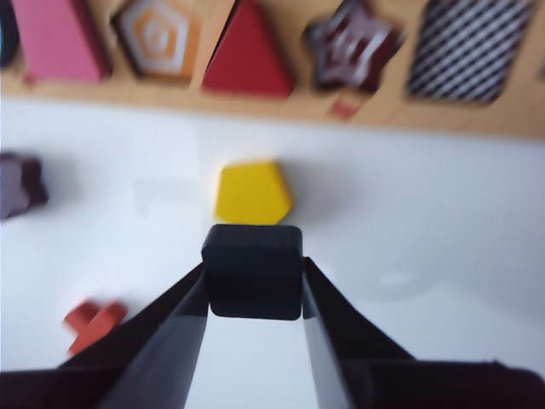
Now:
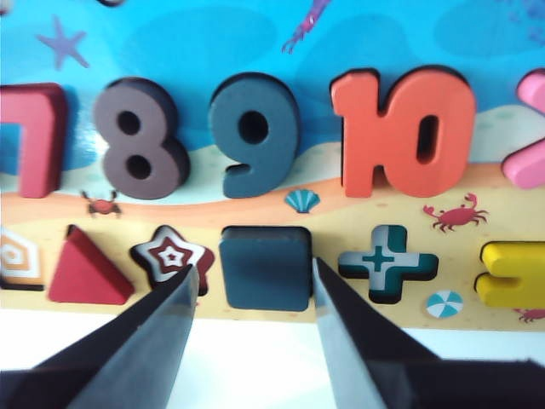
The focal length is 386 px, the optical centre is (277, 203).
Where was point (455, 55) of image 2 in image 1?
out of view
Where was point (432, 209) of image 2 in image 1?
out of view
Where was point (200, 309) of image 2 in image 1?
[358, 116]
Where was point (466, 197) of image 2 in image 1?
out of view
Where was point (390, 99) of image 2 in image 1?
out of view
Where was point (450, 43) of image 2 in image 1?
out of view
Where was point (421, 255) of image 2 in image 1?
out of view
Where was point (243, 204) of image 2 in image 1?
out of view
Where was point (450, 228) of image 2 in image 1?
out of view
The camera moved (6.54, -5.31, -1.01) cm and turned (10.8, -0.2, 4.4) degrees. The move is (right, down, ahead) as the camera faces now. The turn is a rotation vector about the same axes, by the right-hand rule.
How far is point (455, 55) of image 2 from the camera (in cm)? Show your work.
In image 1: out of view, so can't triangulate
Depth by eye ≈ 11.1 cm
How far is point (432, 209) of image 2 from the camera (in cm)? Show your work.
In image 1: out of view, so can't triangulate
Depth by eye ≈ 13.3 cm
